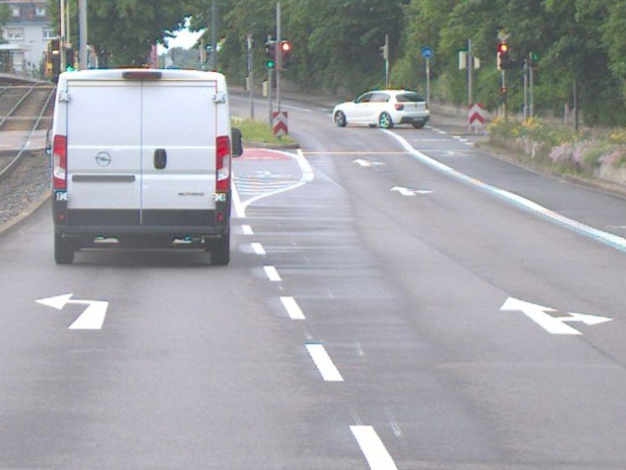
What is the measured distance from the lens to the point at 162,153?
111 feet

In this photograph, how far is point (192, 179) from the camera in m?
33.9

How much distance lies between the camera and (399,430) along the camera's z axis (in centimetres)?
1640

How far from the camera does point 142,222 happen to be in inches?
1332
